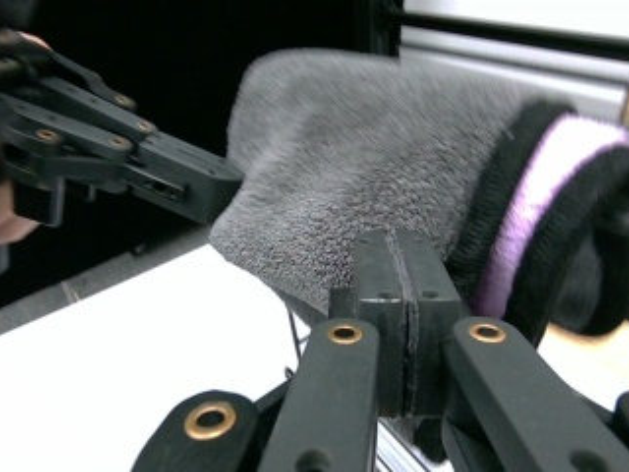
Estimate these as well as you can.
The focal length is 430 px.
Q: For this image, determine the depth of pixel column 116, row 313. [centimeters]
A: 48.3 centimeters
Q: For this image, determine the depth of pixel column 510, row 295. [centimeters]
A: 11.2 centimeters
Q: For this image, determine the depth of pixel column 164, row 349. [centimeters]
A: 43.2 centimeters
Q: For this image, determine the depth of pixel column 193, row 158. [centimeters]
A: 17.7 centimeters
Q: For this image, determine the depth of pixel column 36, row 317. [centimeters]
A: 129.1 centimeters
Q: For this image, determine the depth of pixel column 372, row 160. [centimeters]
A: 13.7 centimeters
